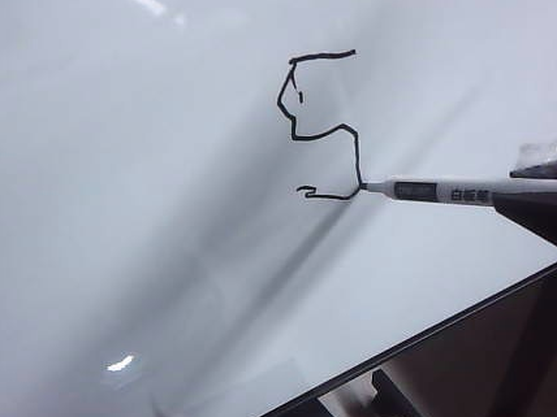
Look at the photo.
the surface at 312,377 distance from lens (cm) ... 49.1
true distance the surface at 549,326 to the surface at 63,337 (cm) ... 61.0
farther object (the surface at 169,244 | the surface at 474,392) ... surface at 474,392
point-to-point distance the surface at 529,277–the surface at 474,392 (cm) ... 48.6
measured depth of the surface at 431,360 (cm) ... 123.6
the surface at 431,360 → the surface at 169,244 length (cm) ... 103.4
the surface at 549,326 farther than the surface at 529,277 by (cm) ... 12.4
